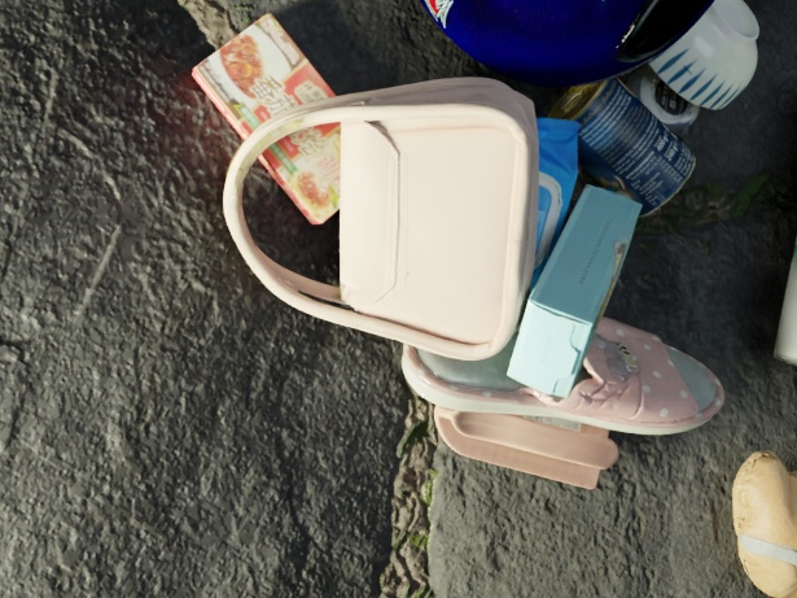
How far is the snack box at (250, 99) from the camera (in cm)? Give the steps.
Opposite edges: (212, 52), (337, 210)
Physical size parallel to the image plane: about 15.6 cm
Size in the image = sqrt((337 - 212)^2 + (210 - 52)^2) = 201 px
Focal length: about 1190 px
Distance from the camera = focal length * physical size / size in the image = 1190 * 15.6 / 201 = 92.4 cm
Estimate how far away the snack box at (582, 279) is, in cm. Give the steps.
Opposite edges: (611, 191), (532, 389)
Physical size parallel to the image plane: about 16.3 cm
Size in the image = sqrt((611 - 532)^2 + (389 - 191)^2) = 213 px
Distance from the camera = focal length * physical size / size in the image = 1190 * 16.3 / 213 = 91.1 cm
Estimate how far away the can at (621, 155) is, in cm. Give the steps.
Opposite edges: (566, 91), (675, 195)
Physical size parallel to the image plane: about 12.7 cm
Size in the image = sqrt((675 - 566)^2 + (195 - 91)^2) = 151 px
Distance from the camera = focal length * physical size / size in the image = 1190 * 12.7 / 151 = 100.1 cm
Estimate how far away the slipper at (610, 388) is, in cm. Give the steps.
Opposite edges: (401, 348), (724, 390)
Physical size parallel to the image plane: about 25.6 cm
Size in the image = sqrt((724 - 401)^2 + (390 - 348)^2) = 326 px
Distance from the camera = focal length * physical size / size in the image = 1190 * 25.6 / 326 = 93.4 cm
